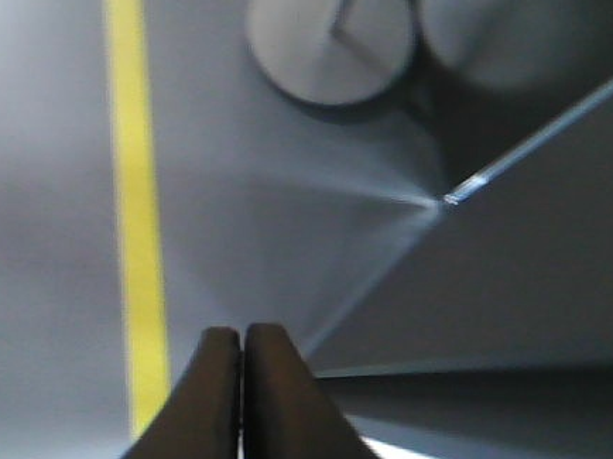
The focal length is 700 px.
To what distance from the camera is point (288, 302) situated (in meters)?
1.06

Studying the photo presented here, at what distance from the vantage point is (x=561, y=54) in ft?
2.30

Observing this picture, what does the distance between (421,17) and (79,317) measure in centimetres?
66.7

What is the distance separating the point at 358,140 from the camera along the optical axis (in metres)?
1.13

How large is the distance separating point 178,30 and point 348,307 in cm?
52.9

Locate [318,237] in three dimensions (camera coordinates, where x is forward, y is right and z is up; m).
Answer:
(1.109, 0.017, -0.014)

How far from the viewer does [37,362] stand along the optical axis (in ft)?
3.22

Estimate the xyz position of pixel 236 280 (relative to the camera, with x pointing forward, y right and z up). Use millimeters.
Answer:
(1067, -109, -79)

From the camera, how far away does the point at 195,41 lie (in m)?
1.13

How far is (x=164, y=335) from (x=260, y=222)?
232 mm

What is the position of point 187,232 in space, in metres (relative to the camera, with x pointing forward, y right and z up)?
(1.064, -0.186, -0.005)

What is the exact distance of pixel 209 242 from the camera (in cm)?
107.2

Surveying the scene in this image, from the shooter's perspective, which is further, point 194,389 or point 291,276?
point 291,276

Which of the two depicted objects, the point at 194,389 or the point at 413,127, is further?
the point at 413,127

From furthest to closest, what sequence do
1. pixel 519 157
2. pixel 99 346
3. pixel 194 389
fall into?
pixel 99 346 → pixel 519 157 → pixel 194 389

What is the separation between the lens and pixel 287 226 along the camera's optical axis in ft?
3.59

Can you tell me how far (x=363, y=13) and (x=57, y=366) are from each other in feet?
2.41

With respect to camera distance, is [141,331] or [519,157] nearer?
[519,157]

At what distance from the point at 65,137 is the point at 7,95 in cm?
11.7

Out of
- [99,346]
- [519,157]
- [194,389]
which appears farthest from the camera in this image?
[99,346]

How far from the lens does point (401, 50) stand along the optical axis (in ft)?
3.65

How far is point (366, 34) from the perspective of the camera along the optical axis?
1137 mm

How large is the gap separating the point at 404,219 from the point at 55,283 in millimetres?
549
